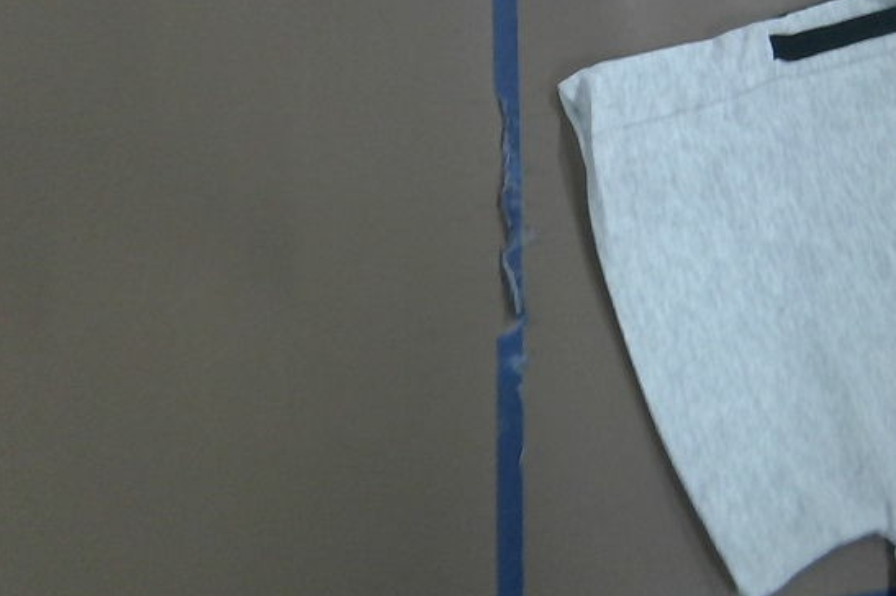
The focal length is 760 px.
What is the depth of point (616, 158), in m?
0.304
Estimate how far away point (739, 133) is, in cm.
31.9
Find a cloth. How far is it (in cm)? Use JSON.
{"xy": [813, 177], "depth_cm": 32.8}
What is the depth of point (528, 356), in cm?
28.9
